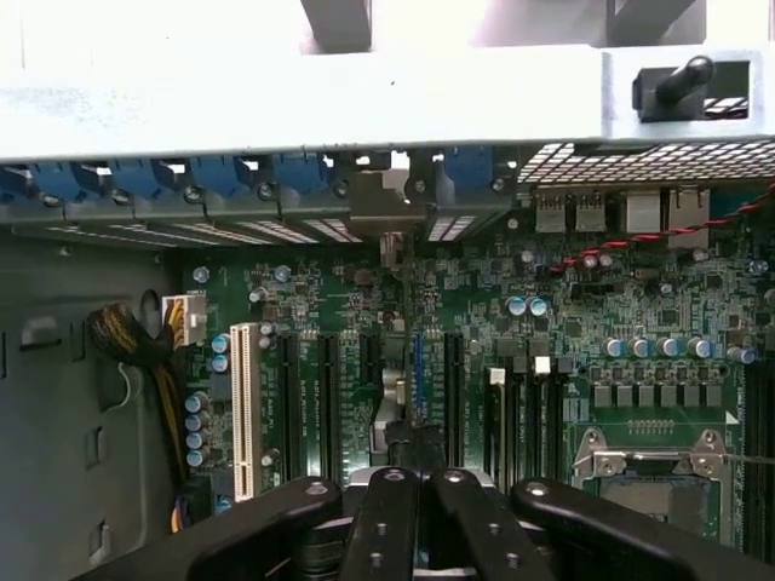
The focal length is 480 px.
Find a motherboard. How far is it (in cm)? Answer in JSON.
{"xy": [596, 374], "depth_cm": 23.0}
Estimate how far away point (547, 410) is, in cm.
23.0
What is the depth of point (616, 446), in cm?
23.1
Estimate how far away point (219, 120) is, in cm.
8.5
